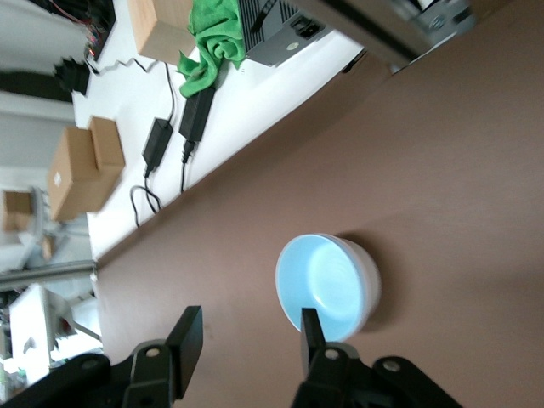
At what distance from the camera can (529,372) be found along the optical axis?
27.7 cm

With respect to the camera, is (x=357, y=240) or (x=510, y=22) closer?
(x=510, y=22)

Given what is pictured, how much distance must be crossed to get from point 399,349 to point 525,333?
12.2cm

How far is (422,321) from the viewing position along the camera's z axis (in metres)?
0.341

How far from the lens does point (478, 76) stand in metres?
0.301

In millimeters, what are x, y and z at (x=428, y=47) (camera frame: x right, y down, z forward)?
(154, -157, 324)

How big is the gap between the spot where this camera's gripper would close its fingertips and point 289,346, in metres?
0.348

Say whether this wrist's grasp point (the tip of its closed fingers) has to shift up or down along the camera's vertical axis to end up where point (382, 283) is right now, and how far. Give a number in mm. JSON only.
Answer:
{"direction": "down", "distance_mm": 29}

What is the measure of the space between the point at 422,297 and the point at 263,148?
1.004ft

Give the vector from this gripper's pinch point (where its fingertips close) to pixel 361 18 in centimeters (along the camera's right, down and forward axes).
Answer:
(7.9, -20.6, 9.2)

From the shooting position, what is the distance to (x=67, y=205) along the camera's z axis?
952 millimetres

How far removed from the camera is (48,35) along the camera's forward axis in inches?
78.16

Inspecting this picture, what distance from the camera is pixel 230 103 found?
22.55 inches

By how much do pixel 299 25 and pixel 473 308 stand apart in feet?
1.212

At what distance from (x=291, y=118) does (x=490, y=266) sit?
30.1cm

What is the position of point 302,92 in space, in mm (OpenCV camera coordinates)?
(39, -157, 456)

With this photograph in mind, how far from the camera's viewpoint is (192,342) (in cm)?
14.7

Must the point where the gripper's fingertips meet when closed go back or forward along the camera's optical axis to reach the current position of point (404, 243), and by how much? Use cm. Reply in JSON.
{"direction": "forward", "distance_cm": 19.0}

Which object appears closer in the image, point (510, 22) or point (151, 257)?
point (510, 22)

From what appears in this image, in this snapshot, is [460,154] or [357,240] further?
[357,240]

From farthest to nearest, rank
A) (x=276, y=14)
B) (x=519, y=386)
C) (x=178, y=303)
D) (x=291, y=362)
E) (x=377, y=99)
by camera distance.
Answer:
(x=178, y=303), (x=291, y=362), (x=276, y=14), (x=377, y=99), (x=519, y=386)

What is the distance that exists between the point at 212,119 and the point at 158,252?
35.7cm

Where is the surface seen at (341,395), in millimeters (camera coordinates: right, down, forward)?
(18, 52, 89)

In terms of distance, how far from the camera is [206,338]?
63.7 centimetres

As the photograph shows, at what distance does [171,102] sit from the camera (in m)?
0.726

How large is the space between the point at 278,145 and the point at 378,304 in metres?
0.258

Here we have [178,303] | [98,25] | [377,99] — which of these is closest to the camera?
[377,99]
